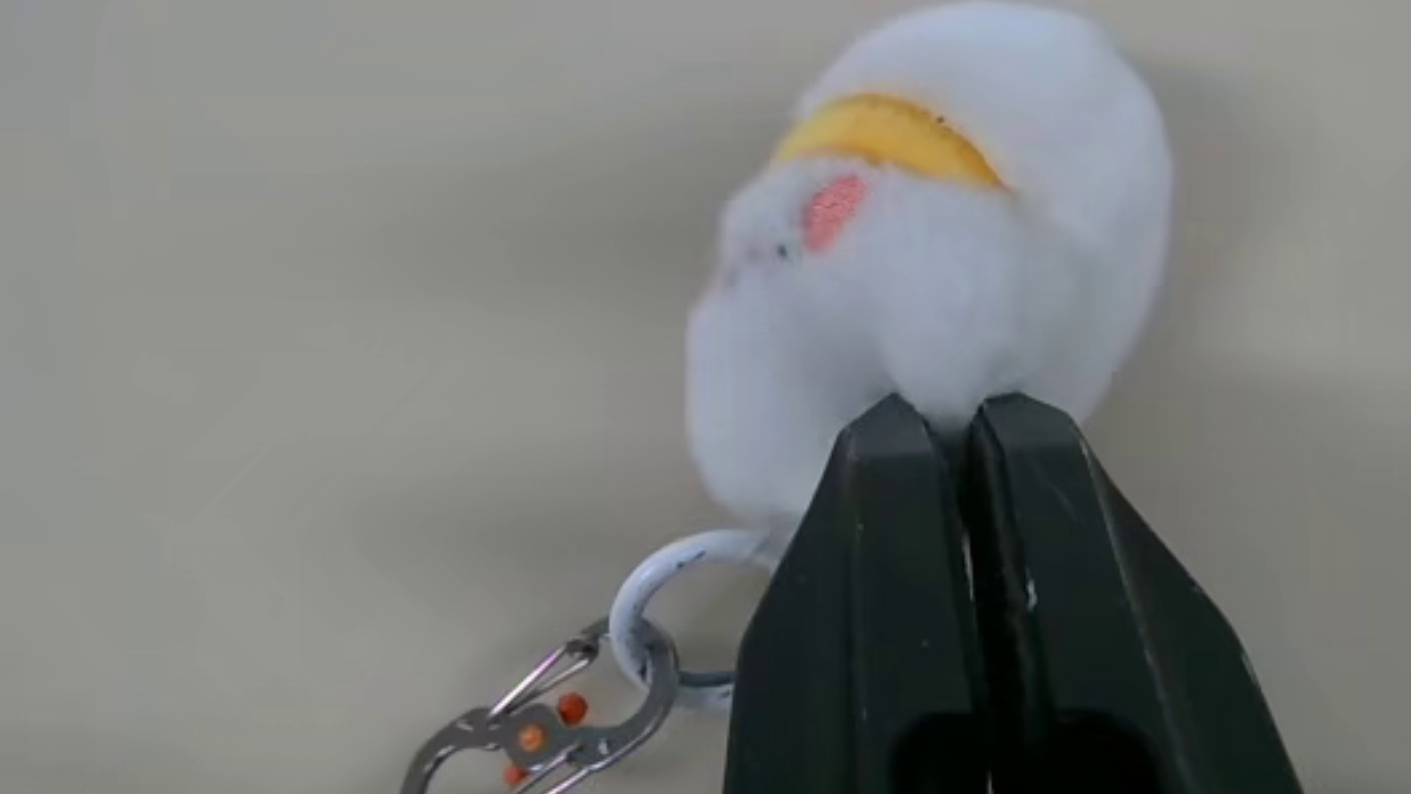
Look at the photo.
would the small white fluffy plush charm be more than 10 centimetres across
True or false?
false
which is nearer, the small white fluffy plush charm or the small metal clip
the small white fluffy plush charm
